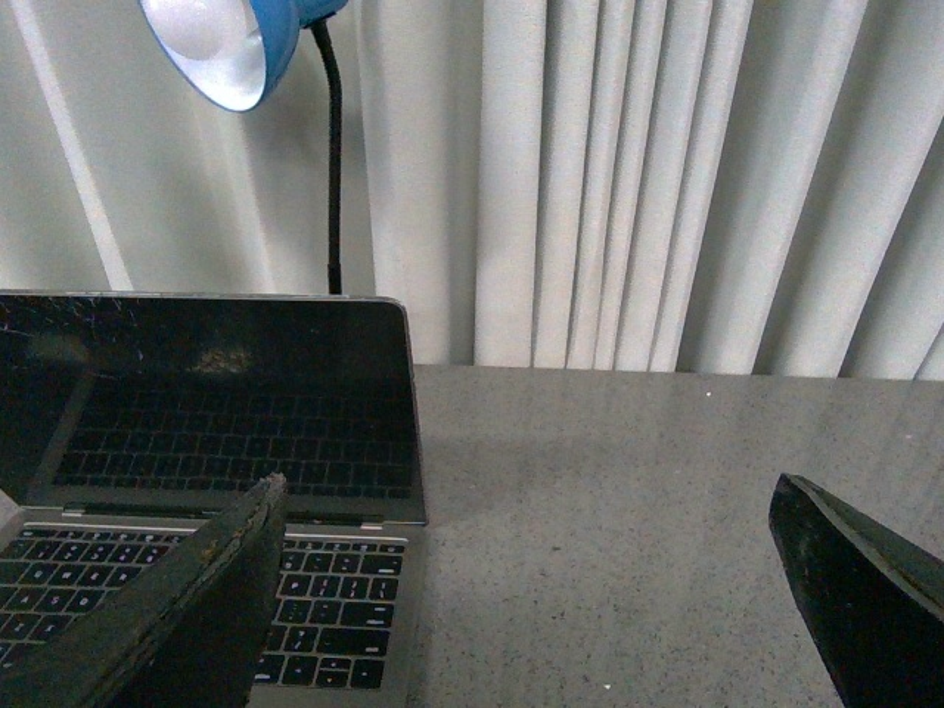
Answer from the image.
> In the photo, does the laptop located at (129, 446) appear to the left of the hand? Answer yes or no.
yes
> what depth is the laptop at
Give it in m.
0.377
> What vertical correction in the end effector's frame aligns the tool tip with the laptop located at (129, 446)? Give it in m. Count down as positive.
0.167
